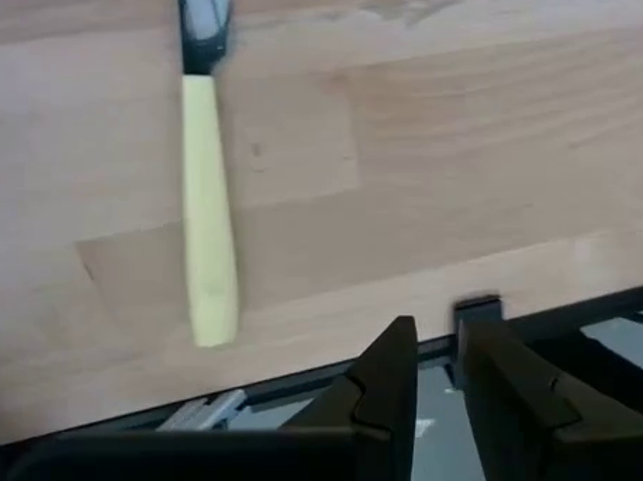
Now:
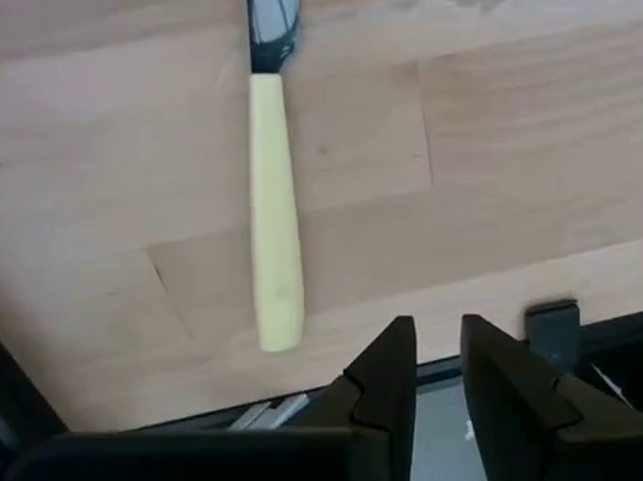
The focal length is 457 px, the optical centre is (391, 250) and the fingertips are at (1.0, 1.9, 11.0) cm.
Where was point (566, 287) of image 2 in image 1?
[490, 284]
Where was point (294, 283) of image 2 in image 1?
[228, 280]
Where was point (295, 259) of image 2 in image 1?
[228, 256]
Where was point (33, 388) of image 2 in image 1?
out of view
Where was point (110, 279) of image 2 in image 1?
[35, 275]
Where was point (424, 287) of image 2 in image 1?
[355, 284]
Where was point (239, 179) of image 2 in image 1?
[171, 177]
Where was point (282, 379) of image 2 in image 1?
[216, 374]
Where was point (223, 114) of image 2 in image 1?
[154, 114]
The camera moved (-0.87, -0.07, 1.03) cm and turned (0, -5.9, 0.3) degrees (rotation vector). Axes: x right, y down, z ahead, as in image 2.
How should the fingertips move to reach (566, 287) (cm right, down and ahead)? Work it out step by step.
Match in image 1: (490, 284)
Lens distortion: small
With the camera's turn undone = (490, 284) rotated by (0, 5.9, -0.3) degrees = (541, 284)
Shift in x = 541 − 566 = -25 px
Pixels from centre = 541 − 391 = 150 px
Depth = (focal length × move right − pixels from centre × move ahead) ÷ shift = (457 × (-0.87) − 150 × 1.03) ÷ (-25) = (-397.59 − 154.5) ÷ (-25) = -552.09 ÷ (-25) = 22.1 cm
Right of the camera = (x − centre x) × depth ÷ focal length = (566 − 391) × 22.1 ÷ 457 = 8.5 cm
Down from the camera = (y − centre y) × depth ÷ focal length = (287 − 250) × 22.1 ÷ 457 = 1.8 cm
Offset = (right, down, depth) − fingertips = (8.5, 1.8, 22.1) − (1.0, 1.9, 11.0) = (7.5, -0.1, 11.1) cm
Is that point where the fingertips would close? no
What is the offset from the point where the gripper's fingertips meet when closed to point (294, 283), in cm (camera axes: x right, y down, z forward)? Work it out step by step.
Match in image 1: (228, 280)
Lens distortion: small
With the camera's turn undone = (228, 280) rotated by (0, 5.9, -0.3) degrees = (279, 280)
Shift in x = 279 − 294 = -15 px
Pixels from centre = 279 − 391 = -112 px
Depth = (focal length × move right − pixels from centre × move ahead) ÷ shift = (457 × (-0.87) − (-112) × 1.03) ÷ (-15) = (-397.59 − (-115.36)) ÷ (-15) = -282.23 ÷ (-15) = 18.8 cm
Right of the camera = (x − centre x) × depth ÷ focal length = (294 − 391) × 18.8 ÷ 457 = -4.0 cm
Down from the camera = (y − centre y) × depth ÷ focal length = (283 − 250) × 18.8 ÷ 457 = 1.4 cm
Offset = (right, down, depth) − fingertips = (-4.0, 1.4, 18.8) − (1.0, 1.9, 11.0) = (-5.0, -0.5, 7.8) cm
Is that point where the fingertips would close? no
